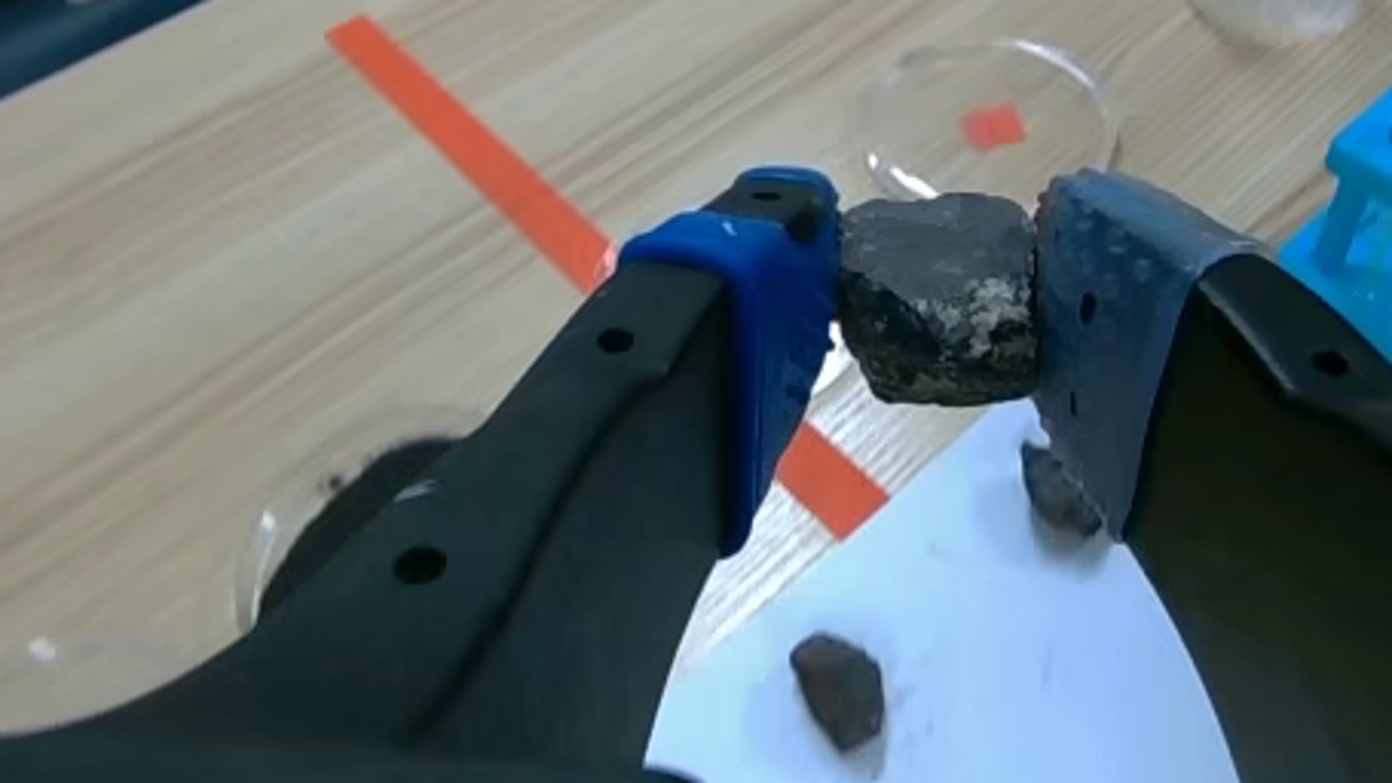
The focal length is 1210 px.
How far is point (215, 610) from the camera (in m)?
0.33
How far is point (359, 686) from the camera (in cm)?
6.6
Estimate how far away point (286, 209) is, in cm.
43.9
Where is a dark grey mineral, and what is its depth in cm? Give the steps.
Pixel: (934, 292)
Opposite edges: (937, 200), (937, 402)
Size in the image = 402 - 200 = 202 px
True size ≈ 2.4 cm
Depth = focal length · true size / size in the image = 1210 · 2.4 / 202 = 14.4 cm
